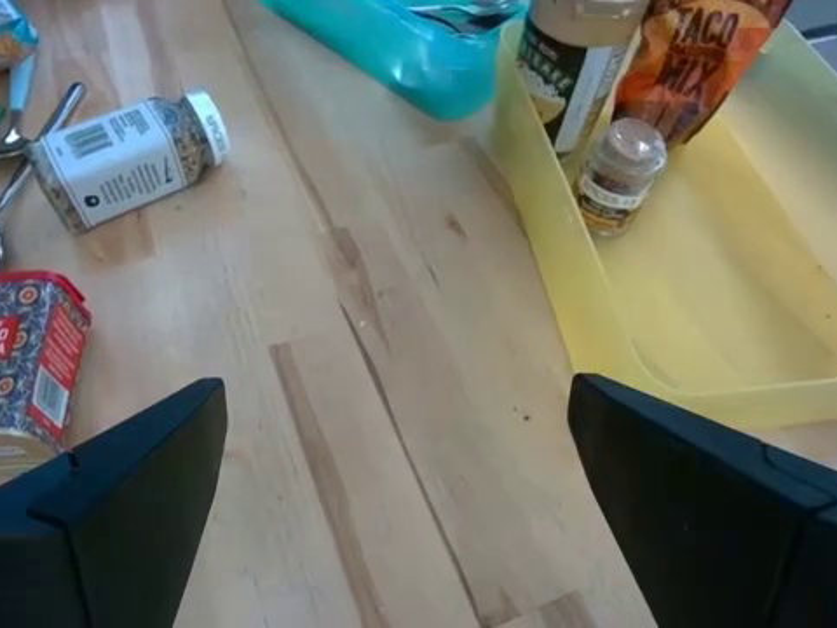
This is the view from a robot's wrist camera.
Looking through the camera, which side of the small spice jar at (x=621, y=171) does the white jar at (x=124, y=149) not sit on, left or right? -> Right
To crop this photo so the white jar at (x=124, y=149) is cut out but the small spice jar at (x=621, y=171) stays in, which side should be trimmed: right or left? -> Left
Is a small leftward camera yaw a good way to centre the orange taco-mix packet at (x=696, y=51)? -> No
